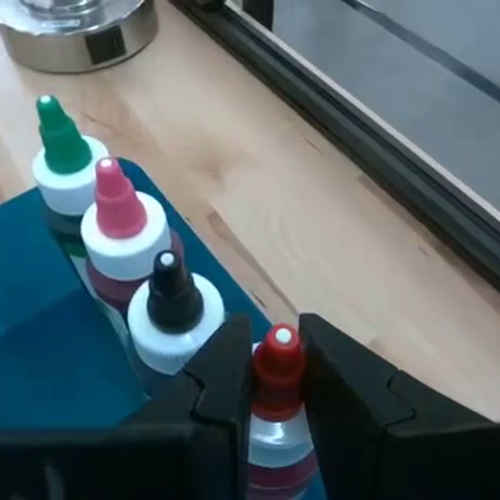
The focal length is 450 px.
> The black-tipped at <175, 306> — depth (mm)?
It's 114 mm away.
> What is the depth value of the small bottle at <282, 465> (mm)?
About 105 mm.
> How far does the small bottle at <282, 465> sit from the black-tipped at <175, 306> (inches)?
Close to 1.8 in.
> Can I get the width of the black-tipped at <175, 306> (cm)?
1.2 cm
